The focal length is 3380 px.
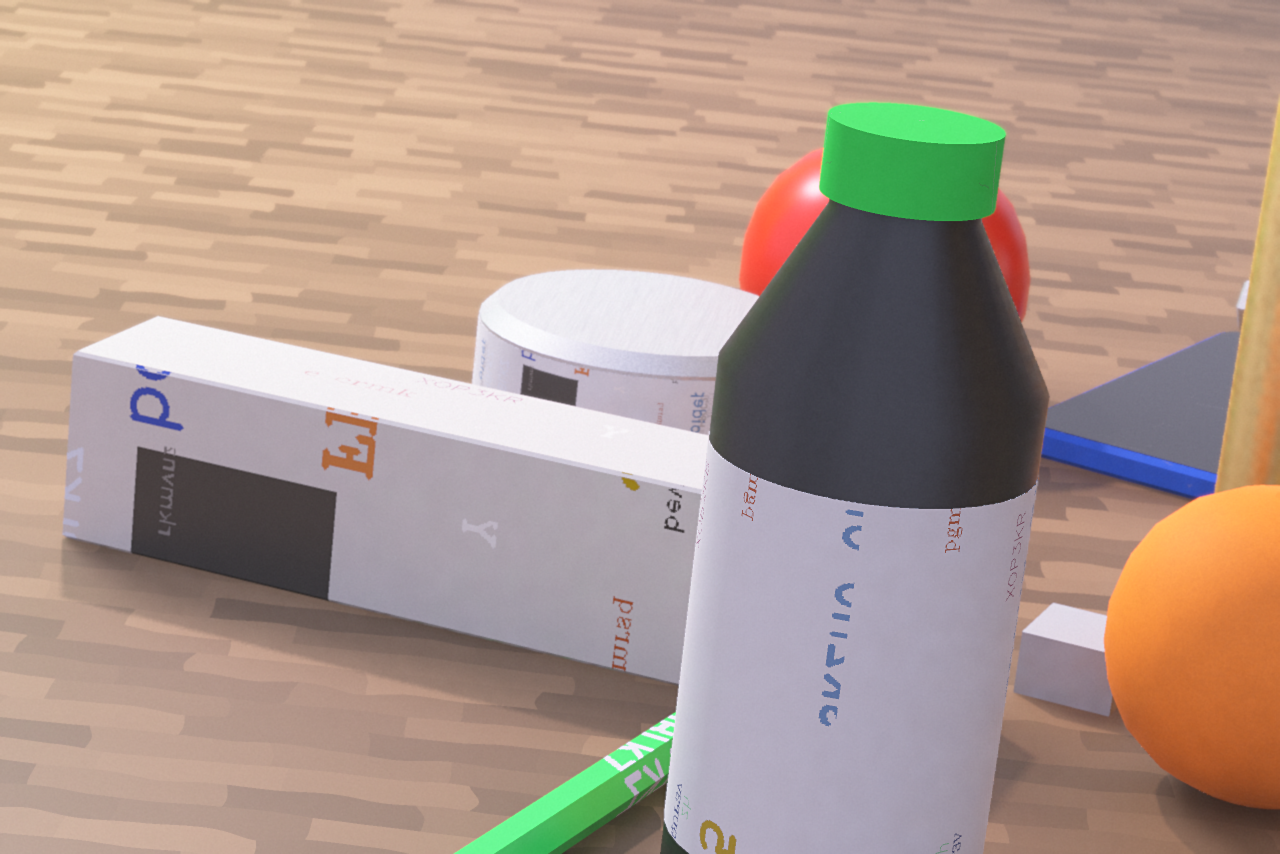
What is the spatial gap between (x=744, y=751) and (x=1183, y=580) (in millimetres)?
120

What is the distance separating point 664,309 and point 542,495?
159 millimetres

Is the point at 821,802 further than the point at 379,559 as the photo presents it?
No

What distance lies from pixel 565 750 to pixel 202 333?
0.501ft

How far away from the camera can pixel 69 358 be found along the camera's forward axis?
881mm

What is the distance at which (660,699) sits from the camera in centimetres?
69.7

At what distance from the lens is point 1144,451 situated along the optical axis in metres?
0.875

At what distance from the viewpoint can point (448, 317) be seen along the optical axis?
957 millimetres

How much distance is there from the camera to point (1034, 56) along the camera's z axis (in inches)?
56.94

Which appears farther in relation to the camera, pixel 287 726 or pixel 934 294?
pixel 287 726

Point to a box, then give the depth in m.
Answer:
(389, 492), 0.719 m

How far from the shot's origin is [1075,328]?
1.019 metres

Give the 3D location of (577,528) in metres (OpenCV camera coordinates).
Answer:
(-0.013, 0.021, 0.704)

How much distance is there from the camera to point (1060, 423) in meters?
0.891

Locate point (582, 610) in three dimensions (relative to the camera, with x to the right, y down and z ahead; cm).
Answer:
(-1.2, 3.8, 70.9)

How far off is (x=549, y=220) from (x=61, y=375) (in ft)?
0.816

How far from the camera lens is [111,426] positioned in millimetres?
740

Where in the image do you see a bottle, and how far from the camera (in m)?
[863, 516], 0.557 m

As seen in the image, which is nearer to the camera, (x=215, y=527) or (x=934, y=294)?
(x=934, y=294)
